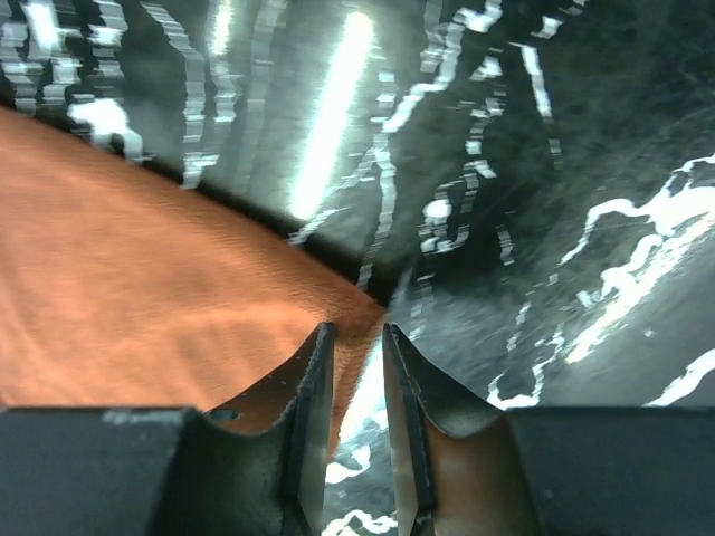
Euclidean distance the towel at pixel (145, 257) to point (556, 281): 16.3 cm
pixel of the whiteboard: not in the image
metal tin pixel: not in view
